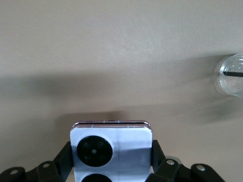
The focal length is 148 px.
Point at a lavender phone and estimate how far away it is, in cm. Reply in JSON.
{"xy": [111, 151], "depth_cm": 12.6}
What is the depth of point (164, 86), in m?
0.200
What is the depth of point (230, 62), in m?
0.203
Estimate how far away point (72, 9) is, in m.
0.167
